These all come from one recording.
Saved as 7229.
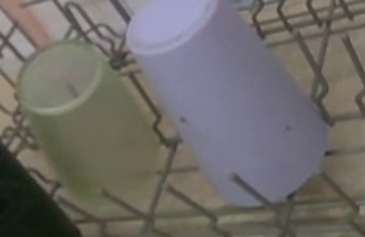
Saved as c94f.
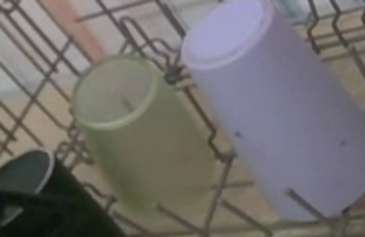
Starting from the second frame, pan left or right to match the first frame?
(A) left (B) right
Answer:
B
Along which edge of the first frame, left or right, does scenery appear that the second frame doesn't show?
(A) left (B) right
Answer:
B
